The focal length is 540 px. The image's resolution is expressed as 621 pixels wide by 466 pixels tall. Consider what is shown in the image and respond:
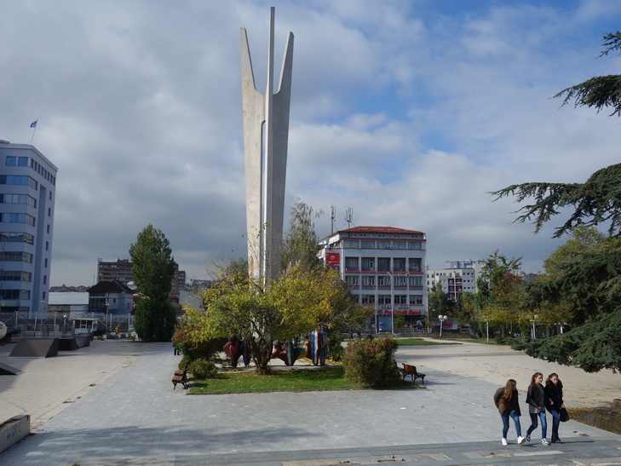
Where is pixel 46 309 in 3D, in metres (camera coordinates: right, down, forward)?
(-34.14, 9.91, 68.65)

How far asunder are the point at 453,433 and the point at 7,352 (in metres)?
30.9

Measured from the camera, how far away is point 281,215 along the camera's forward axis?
2878cm

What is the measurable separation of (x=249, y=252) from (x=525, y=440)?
65.5 ft

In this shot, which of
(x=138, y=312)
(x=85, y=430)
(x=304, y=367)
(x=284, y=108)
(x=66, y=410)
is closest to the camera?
(x=85, y=430)

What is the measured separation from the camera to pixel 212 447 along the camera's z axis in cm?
943

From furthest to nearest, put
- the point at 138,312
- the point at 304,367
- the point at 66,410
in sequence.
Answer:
the point at 138,312
the point at 304,367
the point at 66,410

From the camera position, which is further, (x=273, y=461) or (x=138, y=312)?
(x=138, y=312)

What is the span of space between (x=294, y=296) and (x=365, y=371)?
3763 millimetres

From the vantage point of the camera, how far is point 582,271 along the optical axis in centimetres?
1472

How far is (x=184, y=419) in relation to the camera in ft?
39.6

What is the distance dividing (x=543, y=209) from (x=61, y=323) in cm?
4582

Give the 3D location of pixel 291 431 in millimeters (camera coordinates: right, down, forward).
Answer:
(-379, 3989, 10753)

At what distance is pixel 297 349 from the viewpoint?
24.3m

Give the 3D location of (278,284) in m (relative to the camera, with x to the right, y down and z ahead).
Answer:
(-1.19, 1.88, 19.69)

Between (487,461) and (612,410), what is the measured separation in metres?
7.49

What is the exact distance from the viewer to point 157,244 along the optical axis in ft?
167

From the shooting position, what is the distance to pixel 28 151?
63.1 meters

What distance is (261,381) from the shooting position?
18.4 metres

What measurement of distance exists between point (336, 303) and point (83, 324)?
47714 mm

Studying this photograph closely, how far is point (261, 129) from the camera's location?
2920cm

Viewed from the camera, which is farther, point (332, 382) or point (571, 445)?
point (332, 382)

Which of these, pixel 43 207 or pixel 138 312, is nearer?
pixel 138 312
